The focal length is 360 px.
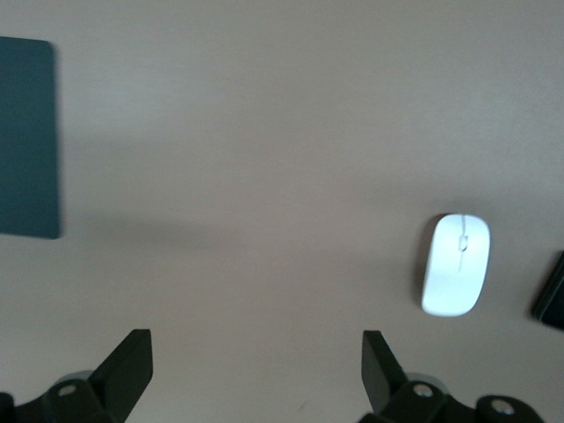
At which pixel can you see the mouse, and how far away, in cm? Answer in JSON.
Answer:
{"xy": [456, 265], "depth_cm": 35.9}

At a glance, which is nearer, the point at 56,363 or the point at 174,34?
the point at 174,34

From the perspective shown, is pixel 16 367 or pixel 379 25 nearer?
pixel 379 25

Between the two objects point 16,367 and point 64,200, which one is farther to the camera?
point 16,367

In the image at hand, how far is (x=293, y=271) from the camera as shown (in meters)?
0.393

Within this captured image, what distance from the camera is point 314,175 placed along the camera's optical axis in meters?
0.372

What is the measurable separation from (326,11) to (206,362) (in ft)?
1.312

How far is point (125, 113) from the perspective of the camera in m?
0.366

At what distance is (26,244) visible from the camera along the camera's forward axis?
39.9cm

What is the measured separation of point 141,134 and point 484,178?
14.02 inches

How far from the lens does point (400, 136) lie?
1.184ft

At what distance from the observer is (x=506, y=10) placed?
33.5 centimetres

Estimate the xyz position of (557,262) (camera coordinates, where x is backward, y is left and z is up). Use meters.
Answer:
(-0.380, -0.294, -0.055)

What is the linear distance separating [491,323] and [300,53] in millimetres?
356

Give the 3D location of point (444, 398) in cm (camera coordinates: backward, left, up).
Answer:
(-10.2, -4.7, -5.4)

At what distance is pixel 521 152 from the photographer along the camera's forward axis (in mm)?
360

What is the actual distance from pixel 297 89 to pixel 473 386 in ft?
1.281

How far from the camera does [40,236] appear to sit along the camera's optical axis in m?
0.396
